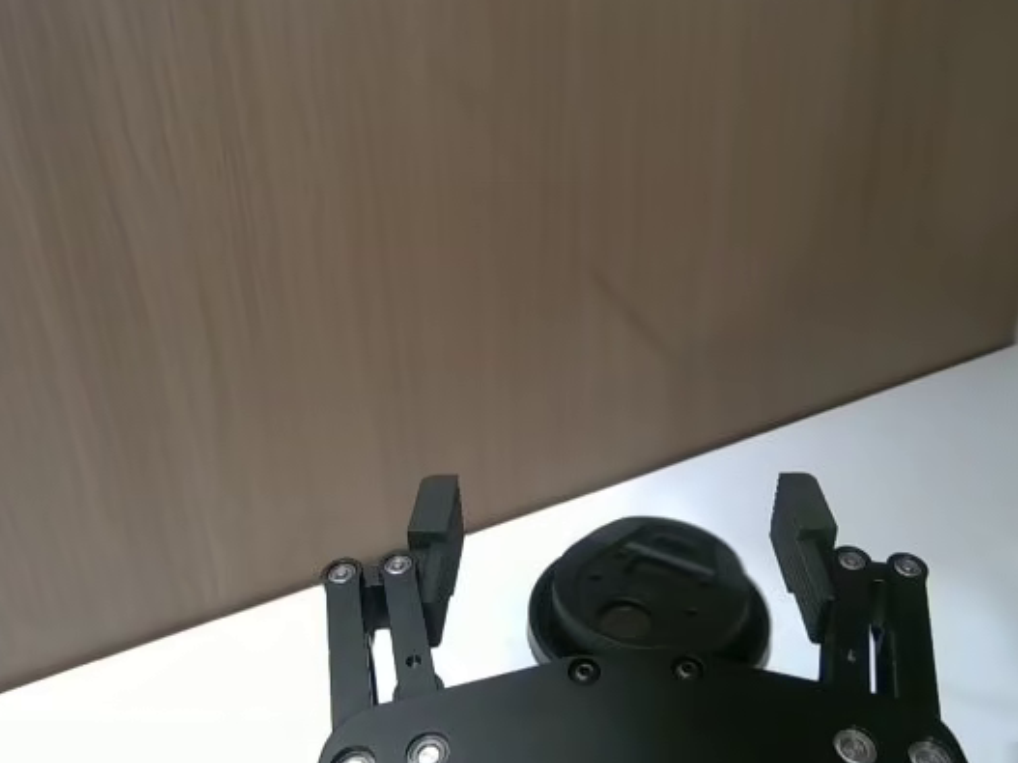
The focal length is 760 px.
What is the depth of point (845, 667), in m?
0.145
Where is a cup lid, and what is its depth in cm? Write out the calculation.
Pixel: (650, 590)
Edge pixels: (536, 587), (760, 593)
Apparent span = √((760 − 536)² + (593 − 587)²) = 224 px
Real span ≈ 8.3 cm
Depth = focal length × real span ÷ apparent span = 760 × 8.3 ÷ 224 = 28.2 cm
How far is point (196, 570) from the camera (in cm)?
39.8
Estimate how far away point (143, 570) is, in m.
0.383
